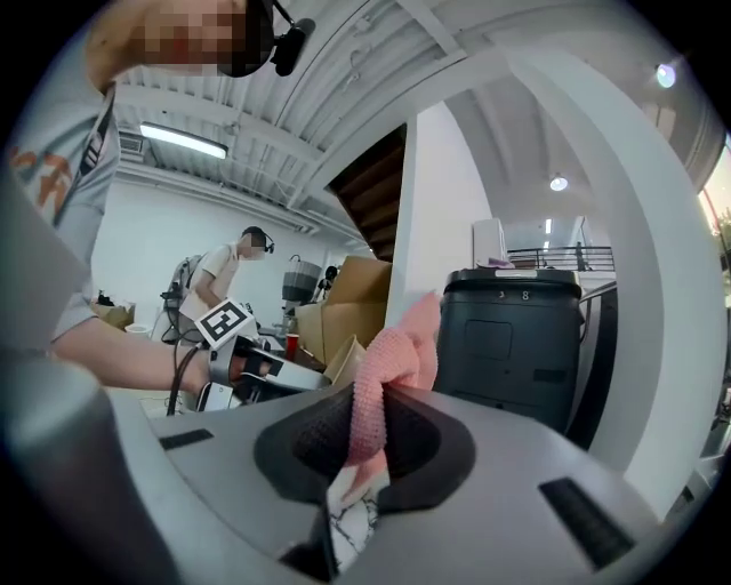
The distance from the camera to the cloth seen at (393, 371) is 9.8 centimetres.
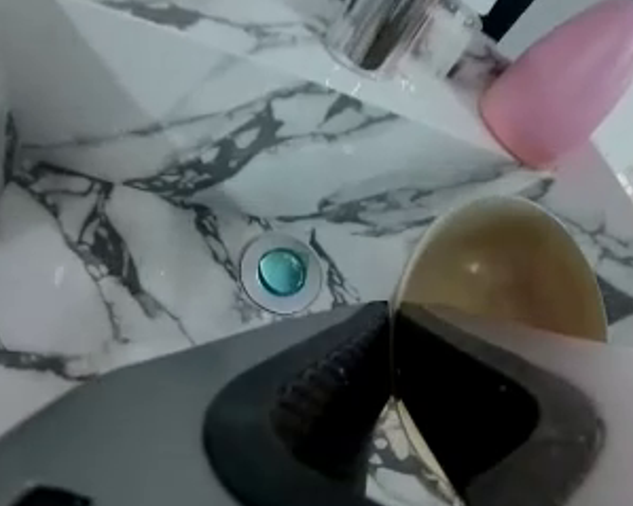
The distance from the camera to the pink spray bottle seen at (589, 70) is 12.9 centimetres.
